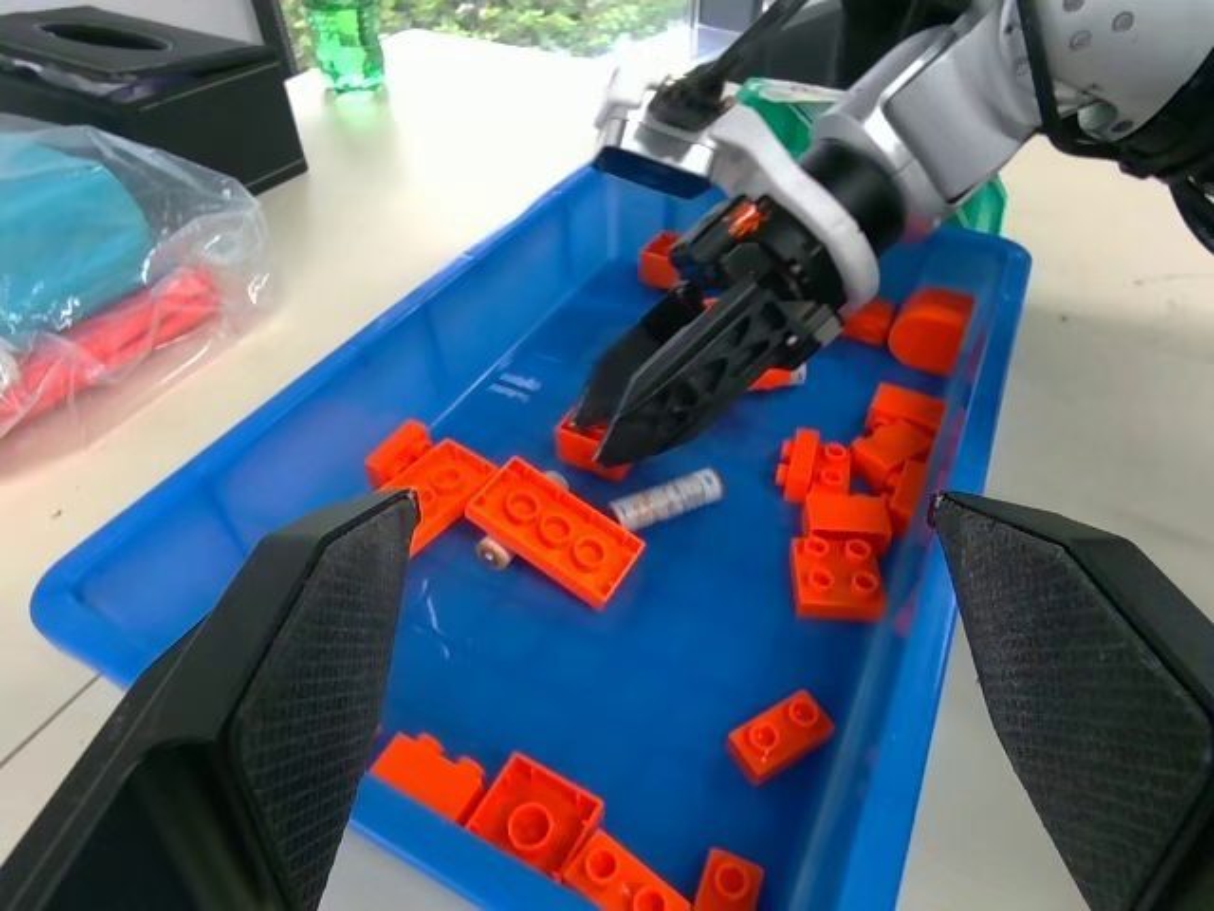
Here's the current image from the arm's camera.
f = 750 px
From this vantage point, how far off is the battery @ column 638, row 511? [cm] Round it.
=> 28 centimeters, roughly.
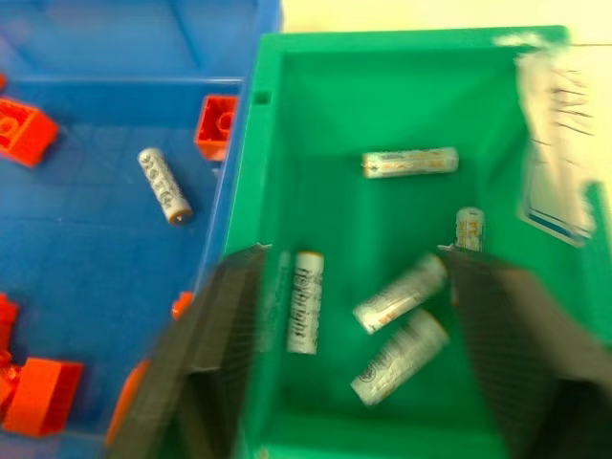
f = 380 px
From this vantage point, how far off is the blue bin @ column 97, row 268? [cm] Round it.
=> 22 centimeters, roughly.
